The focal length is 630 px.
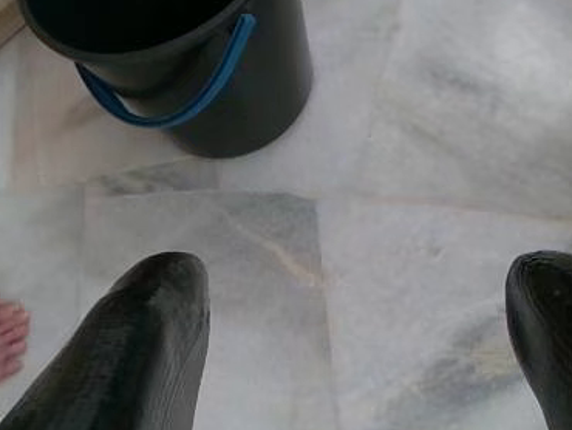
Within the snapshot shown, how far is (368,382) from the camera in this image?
0.69 meters

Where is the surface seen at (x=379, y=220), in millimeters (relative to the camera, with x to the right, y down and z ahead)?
(108, 6, 744)

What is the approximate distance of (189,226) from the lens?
2.629ft

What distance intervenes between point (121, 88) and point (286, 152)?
0.24m

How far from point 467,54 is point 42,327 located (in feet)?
2.10

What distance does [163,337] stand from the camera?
71mm

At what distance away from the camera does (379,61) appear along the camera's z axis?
0.80m

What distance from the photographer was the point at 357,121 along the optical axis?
0.79 m

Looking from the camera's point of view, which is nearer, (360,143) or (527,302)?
(527,302)

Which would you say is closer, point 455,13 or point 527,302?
point 527,302

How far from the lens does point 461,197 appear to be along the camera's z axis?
732mm

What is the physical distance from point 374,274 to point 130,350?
67.4 cm

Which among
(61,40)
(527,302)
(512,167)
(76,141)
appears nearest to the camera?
(527,302)

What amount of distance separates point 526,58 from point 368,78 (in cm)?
18.8

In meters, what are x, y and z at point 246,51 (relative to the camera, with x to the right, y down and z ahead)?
(-0.039, -0.156, 0.606)

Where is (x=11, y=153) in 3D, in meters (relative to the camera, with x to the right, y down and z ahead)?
(-0.396, -0.088, 0.898)

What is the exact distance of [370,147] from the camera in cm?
77.3

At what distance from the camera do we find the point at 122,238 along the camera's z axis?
0.82 m

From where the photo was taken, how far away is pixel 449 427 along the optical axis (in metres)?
0.66

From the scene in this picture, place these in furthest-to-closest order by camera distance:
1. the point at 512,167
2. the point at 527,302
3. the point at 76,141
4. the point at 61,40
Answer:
1. the point at 76,141
2. the point at 512,167
3. the point at 61,40
4. the point at 527,302

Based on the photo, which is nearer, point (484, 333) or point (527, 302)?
point (527, 302)

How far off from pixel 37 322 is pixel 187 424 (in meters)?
0.80

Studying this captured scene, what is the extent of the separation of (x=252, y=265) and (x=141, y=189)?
0.19 metres
